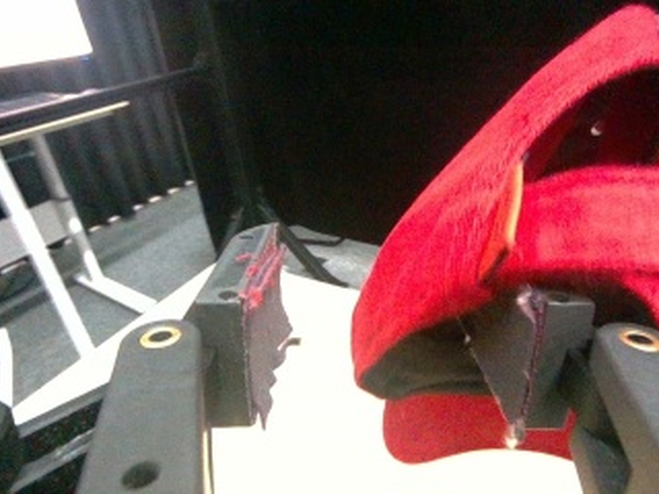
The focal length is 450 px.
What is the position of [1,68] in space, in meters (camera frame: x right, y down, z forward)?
(-1.020, -0.554, 1.384)

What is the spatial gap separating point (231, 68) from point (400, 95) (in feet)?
1.781

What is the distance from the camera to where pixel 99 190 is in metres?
2.256

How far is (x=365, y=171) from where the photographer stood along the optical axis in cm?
149.9

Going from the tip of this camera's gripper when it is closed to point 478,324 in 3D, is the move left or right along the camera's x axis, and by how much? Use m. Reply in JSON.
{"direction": "right", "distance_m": 0.023}

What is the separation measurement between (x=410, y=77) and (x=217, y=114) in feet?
2.099

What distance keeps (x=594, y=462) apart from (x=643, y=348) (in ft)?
0.061

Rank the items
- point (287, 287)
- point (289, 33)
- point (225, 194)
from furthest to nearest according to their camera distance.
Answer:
point (225, 194) → point (289, 33) → point (287, 287)

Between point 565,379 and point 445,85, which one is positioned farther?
point 445,85

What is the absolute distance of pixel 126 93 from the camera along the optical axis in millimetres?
1234

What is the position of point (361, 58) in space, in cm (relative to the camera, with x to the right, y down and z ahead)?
(9.3, -55.1, 130.5)

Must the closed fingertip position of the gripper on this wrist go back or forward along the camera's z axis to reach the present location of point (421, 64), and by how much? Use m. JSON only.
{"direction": "forward", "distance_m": 1.118}

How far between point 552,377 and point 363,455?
355mm

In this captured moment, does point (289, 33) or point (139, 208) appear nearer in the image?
point (289, 33)

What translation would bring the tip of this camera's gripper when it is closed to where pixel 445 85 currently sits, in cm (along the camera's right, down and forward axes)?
(31.1, -45.4, 111.7)

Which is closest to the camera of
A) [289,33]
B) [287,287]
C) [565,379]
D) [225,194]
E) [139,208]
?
[565,379]

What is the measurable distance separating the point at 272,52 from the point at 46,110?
67.6 centimetres

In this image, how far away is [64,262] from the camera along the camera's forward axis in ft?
6.597

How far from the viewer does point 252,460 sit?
0.400 metres

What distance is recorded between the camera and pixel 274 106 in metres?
1.524

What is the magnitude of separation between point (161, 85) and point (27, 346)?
1.022 metres

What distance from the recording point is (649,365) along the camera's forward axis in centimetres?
6.2

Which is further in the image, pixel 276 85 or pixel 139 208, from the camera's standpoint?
pixel 139 208

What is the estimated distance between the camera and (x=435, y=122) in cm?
129.8

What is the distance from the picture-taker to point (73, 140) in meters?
2.085

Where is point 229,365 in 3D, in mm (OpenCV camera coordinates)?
(-17, 21, 78)

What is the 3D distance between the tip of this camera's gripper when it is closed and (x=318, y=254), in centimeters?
180.6
